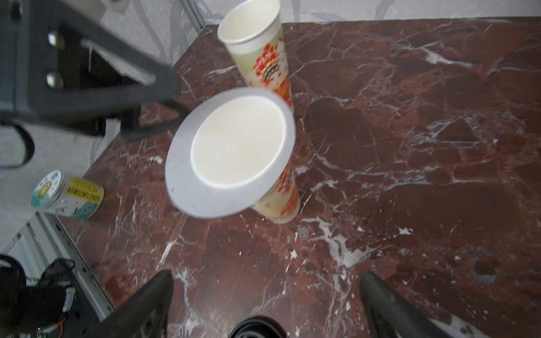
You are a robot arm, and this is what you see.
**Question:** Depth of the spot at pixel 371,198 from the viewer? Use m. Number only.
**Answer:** 0.267

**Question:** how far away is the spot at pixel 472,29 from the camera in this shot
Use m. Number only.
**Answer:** 0.330

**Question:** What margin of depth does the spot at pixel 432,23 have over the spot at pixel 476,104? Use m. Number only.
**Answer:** 0.087

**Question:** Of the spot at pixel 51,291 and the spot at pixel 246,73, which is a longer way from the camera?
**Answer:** spot at pixel 51,291

